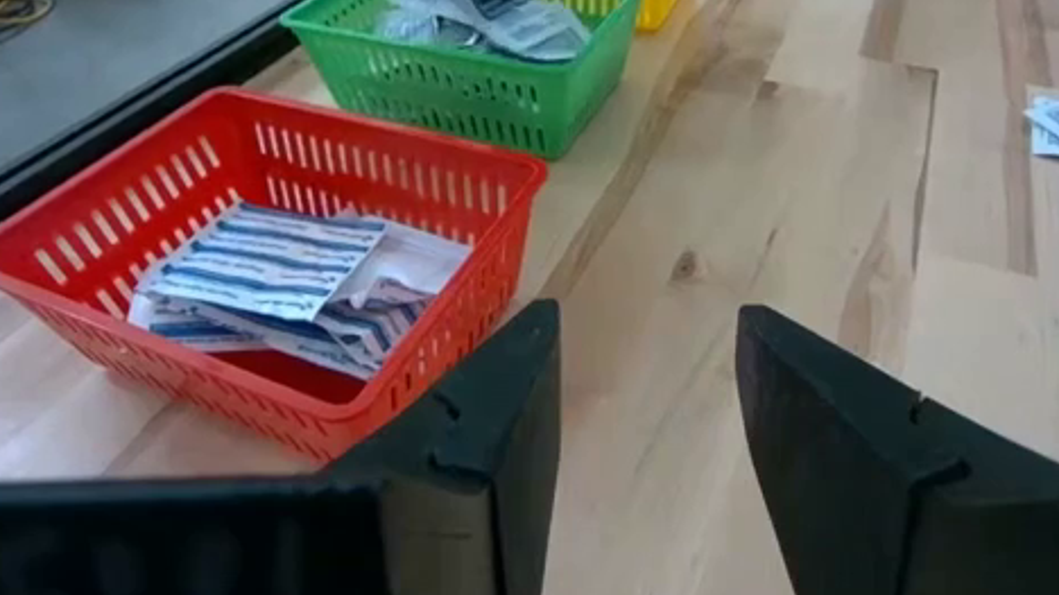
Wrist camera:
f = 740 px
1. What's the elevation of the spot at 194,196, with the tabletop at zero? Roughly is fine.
3 cm
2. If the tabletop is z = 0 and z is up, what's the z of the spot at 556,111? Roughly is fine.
3 cm
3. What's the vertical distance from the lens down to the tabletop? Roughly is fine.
21 cm
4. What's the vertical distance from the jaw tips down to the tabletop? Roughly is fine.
12 cm
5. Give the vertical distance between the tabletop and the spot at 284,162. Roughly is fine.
3 cm
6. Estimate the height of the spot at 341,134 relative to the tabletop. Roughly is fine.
5 cm
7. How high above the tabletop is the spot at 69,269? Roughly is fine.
4 cm
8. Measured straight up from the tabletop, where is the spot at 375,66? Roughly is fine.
4 cm
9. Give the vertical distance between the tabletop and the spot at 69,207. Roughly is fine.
5 cm
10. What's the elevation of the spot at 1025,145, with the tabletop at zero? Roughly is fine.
0 cm
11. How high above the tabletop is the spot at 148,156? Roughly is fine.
5 cm
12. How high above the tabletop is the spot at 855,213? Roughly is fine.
0 cm
